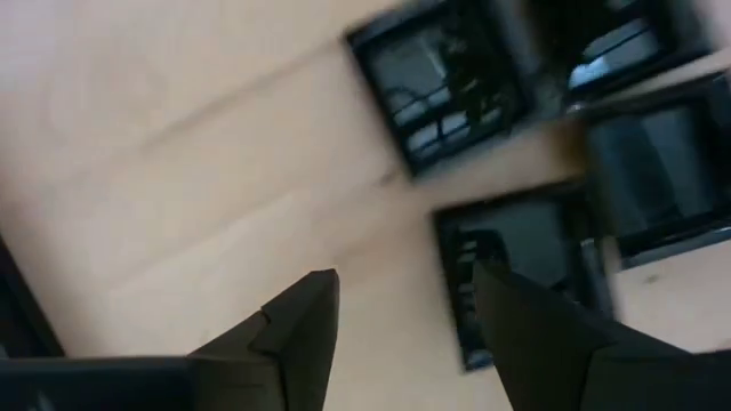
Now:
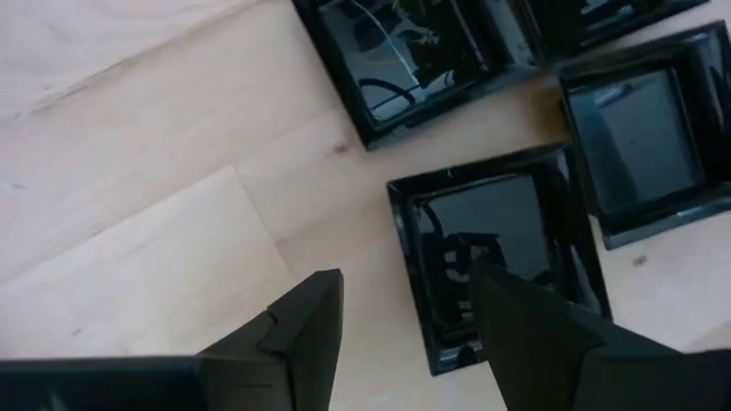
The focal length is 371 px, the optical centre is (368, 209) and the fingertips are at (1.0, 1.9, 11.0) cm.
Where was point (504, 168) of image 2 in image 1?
[529, 198]
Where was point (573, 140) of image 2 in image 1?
[593, 175]
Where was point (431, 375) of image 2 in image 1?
[459, 374]
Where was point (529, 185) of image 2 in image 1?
[552, 210]
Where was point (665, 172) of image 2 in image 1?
[679, 200]
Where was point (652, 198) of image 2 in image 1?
[665, 223]
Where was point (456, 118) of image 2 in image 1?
[491, 153]
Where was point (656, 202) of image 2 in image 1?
[669, 227]
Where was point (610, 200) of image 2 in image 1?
[624, 225]
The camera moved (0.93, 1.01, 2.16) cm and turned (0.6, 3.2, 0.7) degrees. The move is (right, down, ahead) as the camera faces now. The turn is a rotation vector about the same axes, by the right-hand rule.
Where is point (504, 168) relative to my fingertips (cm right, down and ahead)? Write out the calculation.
In image 1: (529, 198)
Lens distortion: small
With the camera's turn undone = (529, 198) rotated by (-0.6, -3.2, -0.7) degrees = (505, 200)
Disparity in y = 200 - 168 = 32 px
Pixels from centre = 200 - 209 = -9 px
Depth = (focal length · move down - pixels from centre · move ahead) / disparity = (371 · 1.01 - (-9) · 2.16) / 32 = (374.71 - (-19.44)) / 32 = 394.15 / 32 = 12.3 cm
Right of the camera = (x - centre x) · depth / focal length = (504 - 368) · 12.3 / 371 = 4.5 cm
Down from the camera = (y - centre y) · depth / focal length = (168 - 209) · 12.3 / 371 = -1.4 cm
Offset = (right, down, depth) - fingertips = (4.5, -1.4, 12.3) - (1.0, 1.9, 11.0) = (3.5, -3.3, 1.3) cm
Between the fingers? no
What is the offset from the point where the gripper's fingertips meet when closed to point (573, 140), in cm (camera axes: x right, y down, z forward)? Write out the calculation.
In image 1: (593, 175)
Lens distortion: small
With the camera's turn undone = (593, 175) rotated by (-0.6, -3.2, -0.7) degrees = (565, 177)
Disparity in y = 177 - 140 = 37 px
Pixels from centre = 177 - 209 = -32 px
Depth = (focal length · move down - pixels from centre · move ahead) / disparity = (371 · 1.01 - (-32) · 2.16) / 37 = (374.71 - (-69.12)) / 37 = 443.83 / 37 = 12.0 cm
Right of the camera = (x - centre x) · depth / focal length = (573 - 368) · 12.0 / 371 = 6.6 cm
Down from the camera = (y - centre y) · depth / focal length = (140 - 209) · 12.0 / 371 = -2.2 cm
Offset = (right, down, depth) - fingertips = (6.6, -2.2, 12.0) - (1.0, 1.9, 11.0) = (5.6, -4.1, 1.0) cm
Between the fingers? no
